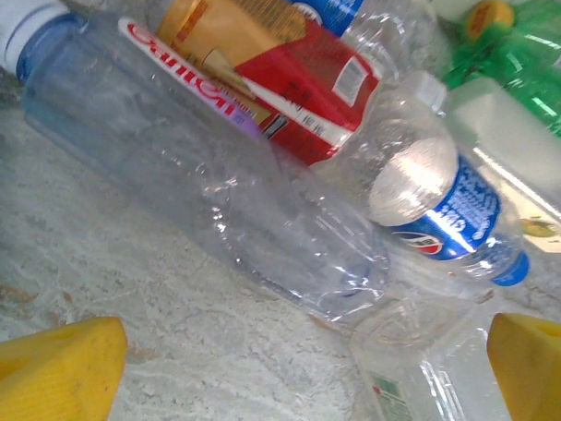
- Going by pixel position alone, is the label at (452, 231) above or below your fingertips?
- In the image, the label at (452, 231) is above the fingertips.
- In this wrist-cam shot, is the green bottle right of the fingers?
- Yes
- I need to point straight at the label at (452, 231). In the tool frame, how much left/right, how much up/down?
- Go 7.5 centimetres to the right and 2.1 centimetres down.
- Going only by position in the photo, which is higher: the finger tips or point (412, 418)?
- The finger tips are higher in the photo.
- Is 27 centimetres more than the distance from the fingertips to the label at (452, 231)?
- Yes
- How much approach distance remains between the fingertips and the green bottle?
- About 20.0 centimetres along the axis.
